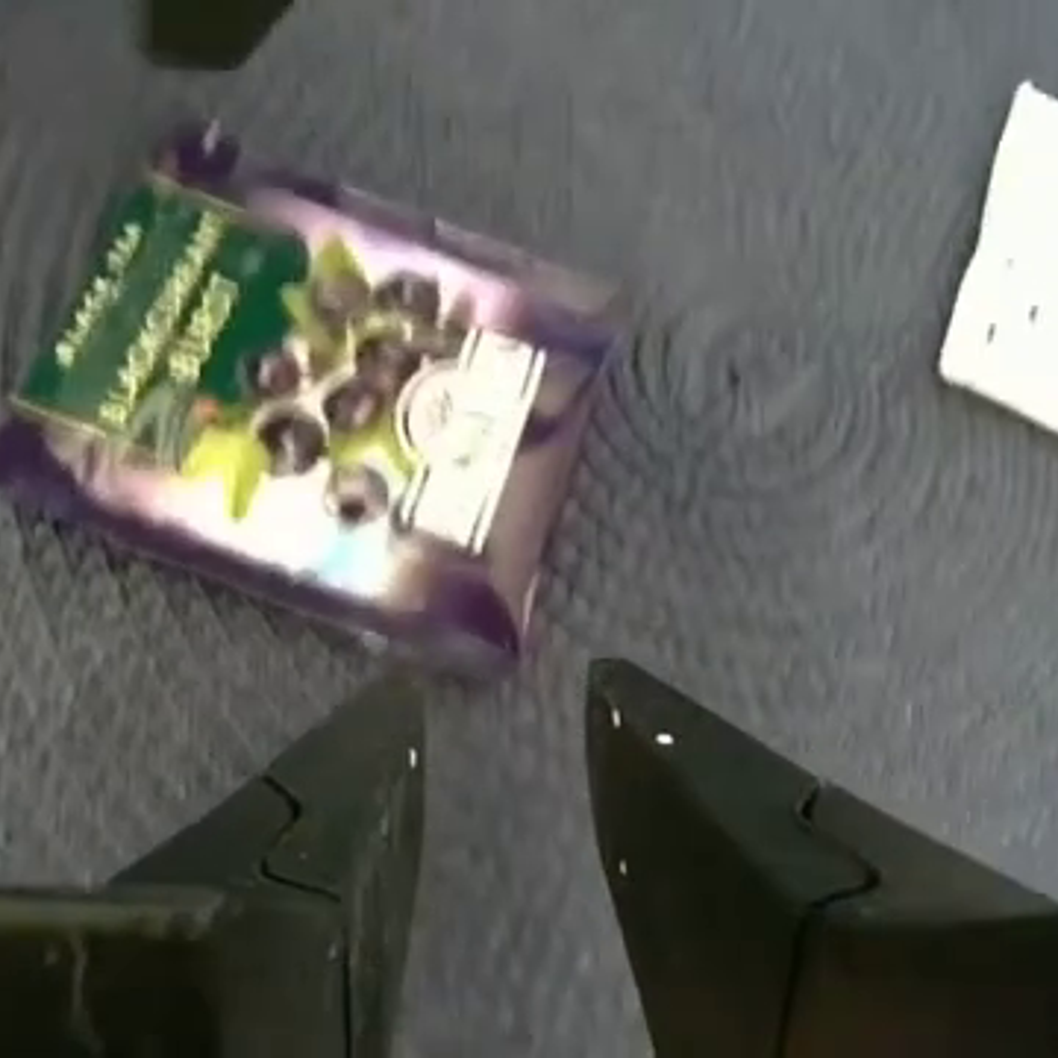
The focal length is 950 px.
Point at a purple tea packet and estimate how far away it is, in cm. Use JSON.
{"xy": [307, 395], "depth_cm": 13.8}
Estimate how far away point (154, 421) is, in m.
0.134
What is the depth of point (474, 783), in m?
0.128
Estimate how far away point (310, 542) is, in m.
0.131
